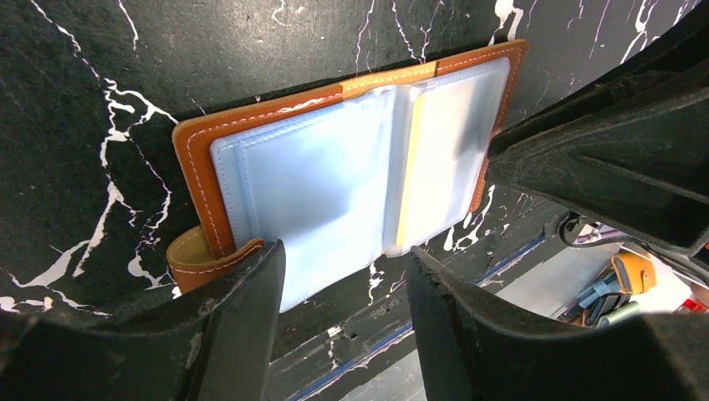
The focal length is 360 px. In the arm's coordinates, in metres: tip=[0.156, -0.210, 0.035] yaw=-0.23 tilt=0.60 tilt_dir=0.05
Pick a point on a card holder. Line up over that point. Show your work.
Card holder: pixel (348, 179)
Going straight down, the gripper lands at: (325, 227)
Error right in the image ≈ 0.011 m
Error up in the image ≈ 0.021 m
Image right, in the arm's axes = (cos(yaw), sin(yaw)) = (cos(-0.23), sin(-0.23)) = (0.974, -0.228)
Image up, in the arm's axes = (-sin(yaw), cos(yaw)) = (0.228, 0.974)
Move = error right × image right + error up × image up = 0.011 × (0.974, -0.228) + 0.021 × (0.228, 0.974) = (0.016, 0.018) m
Target = tip + move = (0.156, -0.210) + (0.016, 0.018) = (0.172, -0.192) m
Length of the move = √(0.016² + 0.018²) = 0.024 m
Already lined up (within 0.02 m)? 0.024 ≥ 0.02, so no
